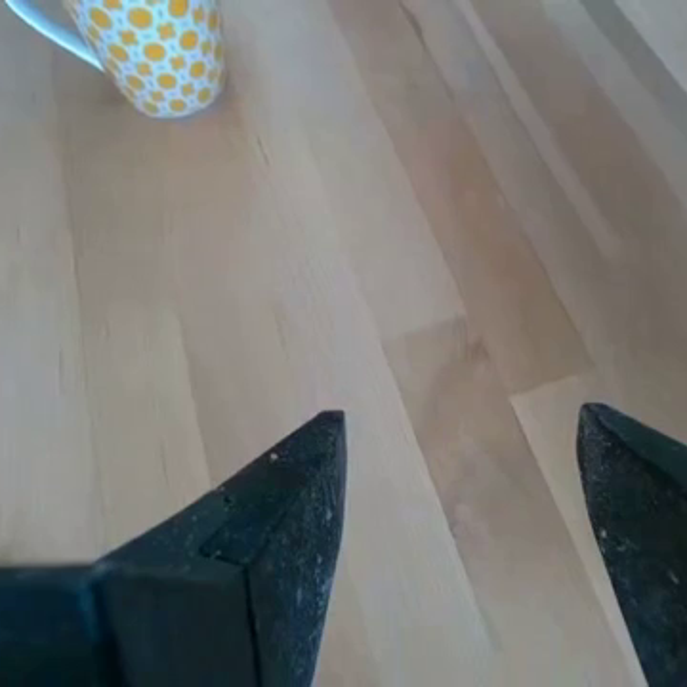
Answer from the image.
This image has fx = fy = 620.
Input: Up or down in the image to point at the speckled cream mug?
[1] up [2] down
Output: 1
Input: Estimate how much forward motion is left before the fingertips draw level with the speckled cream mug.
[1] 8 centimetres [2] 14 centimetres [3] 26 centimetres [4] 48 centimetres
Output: 3
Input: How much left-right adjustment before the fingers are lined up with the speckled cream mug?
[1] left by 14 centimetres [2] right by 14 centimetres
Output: 1
